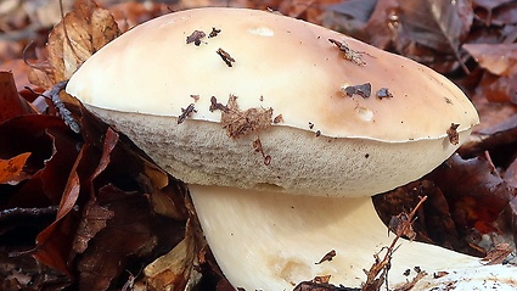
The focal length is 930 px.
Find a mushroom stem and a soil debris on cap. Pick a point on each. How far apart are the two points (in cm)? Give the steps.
Mushroom stem: pixel (353, 240), depth ≈ 30.7 cm
Soil debris on cap: pixel (245, 119), depth ≈ 25.3 cm
Gap in the image plane ≈ 4.6 cm
Depth gap = 30.7 − 25.3 = 5.4 cm
Distance = √(gap in the image plane² + depth gap²) = √(4.6² + 5.4²) = 7.1 cm
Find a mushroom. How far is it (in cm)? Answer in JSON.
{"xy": [315, 168], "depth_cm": 27.0}
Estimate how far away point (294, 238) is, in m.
0.300
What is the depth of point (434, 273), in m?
0.295
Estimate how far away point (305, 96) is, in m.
0.259
